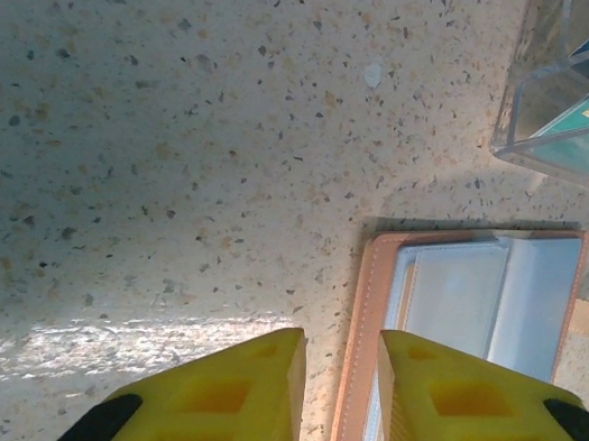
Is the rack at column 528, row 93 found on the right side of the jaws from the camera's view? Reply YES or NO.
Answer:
YES
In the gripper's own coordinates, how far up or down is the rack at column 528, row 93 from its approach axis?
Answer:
2.8 cm up
